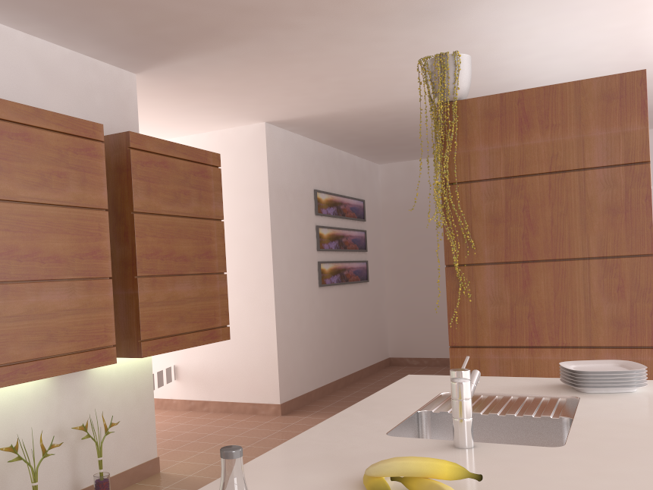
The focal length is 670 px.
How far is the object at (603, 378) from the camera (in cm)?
207.1
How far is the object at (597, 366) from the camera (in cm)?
207.1
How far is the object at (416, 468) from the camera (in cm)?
118.7
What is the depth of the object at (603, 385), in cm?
207.2
